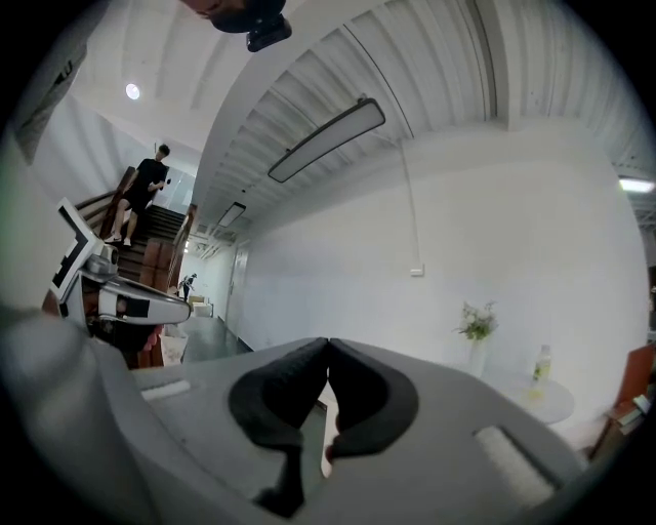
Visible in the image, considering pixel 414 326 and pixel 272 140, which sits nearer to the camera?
pixel 414 326

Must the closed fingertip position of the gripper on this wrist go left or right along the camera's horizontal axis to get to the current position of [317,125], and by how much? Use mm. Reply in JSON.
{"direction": "left", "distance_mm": 98}

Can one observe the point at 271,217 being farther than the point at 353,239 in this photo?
Yes

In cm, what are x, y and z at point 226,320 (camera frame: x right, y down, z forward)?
(-249.8, 140.6, 325.1)

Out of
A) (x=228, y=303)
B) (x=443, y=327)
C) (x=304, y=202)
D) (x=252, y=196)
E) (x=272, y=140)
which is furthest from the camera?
(x=228, y=303)

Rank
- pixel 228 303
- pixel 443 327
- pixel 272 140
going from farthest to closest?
pixel 228 303 → pixel 272 140 → pixel 443 327

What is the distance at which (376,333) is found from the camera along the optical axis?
3.304 ft

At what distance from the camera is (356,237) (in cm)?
131.1

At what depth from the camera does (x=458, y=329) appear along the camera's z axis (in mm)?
683

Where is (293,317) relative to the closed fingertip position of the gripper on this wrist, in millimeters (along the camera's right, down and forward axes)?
(-376, 547, 1520)

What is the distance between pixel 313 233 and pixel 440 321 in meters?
1.422

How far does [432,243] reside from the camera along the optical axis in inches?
35.23

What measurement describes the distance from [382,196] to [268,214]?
2219mm

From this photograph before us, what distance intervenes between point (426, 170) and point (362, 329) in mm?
1326

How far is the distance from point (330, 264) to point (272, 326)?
119.5cm

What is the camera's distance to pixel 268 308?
6.627ft

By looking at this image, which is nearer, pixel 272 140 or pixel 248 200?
pixel 272 140

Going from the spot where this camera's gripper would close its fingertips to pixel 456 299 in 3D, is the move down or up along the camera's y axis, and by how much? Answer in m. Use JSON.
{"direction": "down", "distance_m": 0.161}

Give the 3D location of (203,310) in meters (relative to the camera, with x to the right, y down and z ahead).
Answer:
(-3.950, 1.499, 4.007)

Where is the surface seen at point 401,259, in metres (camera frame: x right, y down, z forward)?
(0.502, -0.019, 1.015)

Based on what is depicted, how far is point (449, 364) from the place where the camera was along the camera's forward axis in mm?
659

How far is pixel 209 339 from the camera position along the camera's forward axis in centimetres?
226.4

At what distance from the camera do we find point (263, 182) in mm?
1979

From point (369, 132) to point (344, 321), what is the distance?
1676 millimetres

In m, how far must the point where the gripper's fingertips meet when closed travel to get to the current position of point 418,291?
0.985

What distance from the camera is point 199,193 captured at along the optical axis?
6.123 feet

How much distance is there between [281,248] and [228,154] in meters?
1.396
